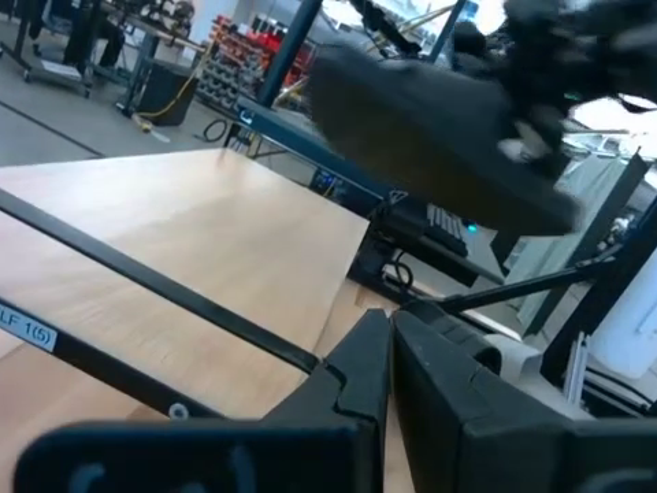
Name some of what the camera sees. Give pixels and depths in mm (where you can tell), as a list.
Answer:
- carried slide (434, 130)
- shelf board (153, 260): 236 mm

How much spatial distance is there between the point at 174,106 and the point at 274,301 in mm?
4265

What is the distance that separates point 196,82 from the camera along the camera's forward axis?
13.267 feet

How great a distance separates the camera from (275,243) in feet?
1.096

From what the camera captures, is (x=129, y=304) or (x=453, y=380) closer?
(x=453, y=380)

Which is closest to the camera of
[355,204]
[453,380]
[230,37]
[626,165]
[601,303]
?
[453,380]

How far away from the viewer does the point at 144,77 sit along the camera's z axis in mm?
3951

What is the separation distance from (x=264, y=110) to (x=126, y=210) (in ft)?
3.319

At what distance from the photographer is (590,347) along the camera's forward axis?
2.413 ft

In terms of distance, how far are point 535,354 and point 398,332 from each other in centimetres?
65.0

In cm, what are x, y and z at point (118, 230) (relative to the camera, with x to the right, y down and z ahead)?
(-11.5, -0.9, 24.8)

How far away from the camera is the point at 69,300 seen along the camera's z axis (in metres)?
0.181

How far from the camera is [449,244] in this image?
3.453 ft

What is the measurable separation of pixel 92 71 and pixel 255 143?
11.615 ft

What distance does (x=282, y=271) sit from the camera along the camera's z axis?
291 millimetres

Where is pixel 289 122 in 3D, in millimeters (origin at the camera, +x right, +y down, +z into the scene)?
(-103, -332, 1200)

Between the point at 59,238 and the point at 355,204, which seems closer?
the point at 59,238

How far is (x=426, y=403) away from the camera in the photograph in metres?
0.072
